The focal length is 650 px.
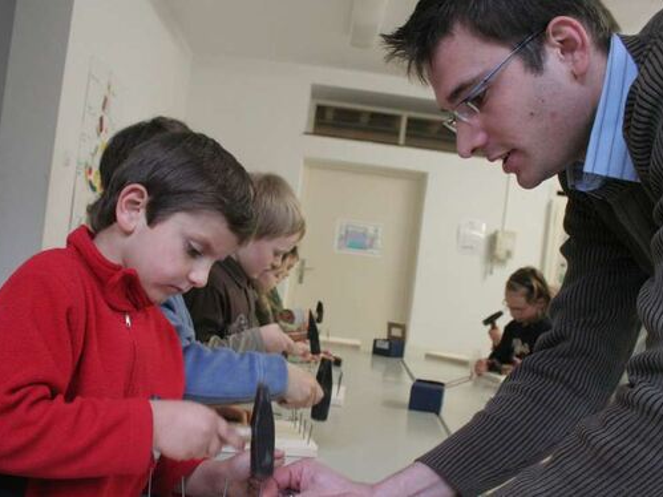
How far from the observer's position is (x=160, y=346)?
1115mm

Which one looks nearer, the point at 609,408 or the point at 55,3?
the point at 609,408

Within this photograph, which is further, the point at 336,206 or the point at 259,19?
the point at 336,206

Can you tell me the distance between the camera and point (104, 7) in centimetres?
350

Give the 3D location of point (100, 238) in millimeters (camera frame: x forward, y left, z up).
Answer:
(1021, 365, 16)

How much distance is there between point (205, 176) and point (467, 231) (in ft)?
16.5

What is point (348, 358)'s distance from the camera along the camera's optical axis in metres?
3.37

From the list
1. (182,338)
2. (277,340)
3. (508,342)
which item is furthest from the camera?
(508,342)

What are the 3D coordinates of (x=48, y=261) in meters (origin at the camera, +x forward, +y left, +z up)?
(0.89, 0.39, -0.02)

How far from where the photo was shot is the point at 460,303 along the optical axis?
581cm

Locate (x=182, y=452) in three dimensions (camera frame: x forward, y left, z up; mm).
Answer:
(836, 192, -263)

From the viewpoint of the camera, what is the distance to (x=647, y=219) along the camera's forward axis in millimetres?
879

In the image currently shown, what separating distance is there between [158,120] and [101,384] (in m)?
0.68

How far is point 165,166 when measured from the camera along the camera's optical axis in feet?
3.27

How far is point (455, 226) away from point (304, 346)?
3789 millimetres

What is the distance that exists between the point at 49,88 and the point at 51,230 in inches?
26.2

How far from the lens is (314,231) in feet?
20.0

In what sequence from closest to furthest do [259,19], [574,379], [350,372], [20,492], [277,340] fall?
1. [20,492]
2. [574,379]
3. [277,340]
4. [350,372]
5. [259,19]

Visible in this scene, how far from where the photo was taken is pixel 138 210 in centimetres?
99

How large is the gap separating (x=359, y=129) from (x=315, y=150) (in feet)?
1.76

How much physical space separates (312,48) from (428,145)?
142 cm

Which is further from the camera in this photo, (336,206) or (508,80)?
(336,206)

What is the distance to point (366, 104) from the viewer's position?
612 cm
